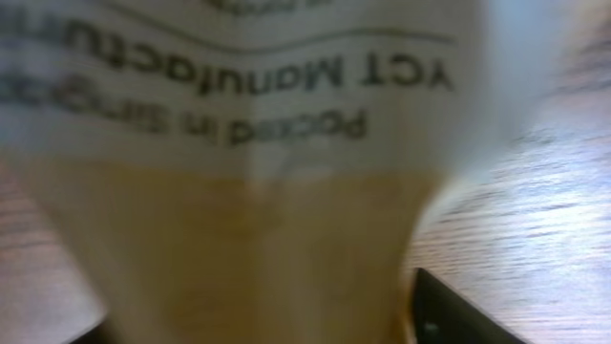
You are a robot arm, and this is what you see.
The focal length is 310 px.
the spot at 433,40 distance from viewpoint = 85 mm.
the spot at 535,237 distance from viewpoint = 97 mm.
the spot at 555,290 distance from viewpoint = 104 mm.
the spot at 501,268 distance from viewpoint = 105 mm.
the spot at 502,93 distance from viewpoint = 85 mm.
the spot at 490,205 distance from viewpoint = 96 mm.
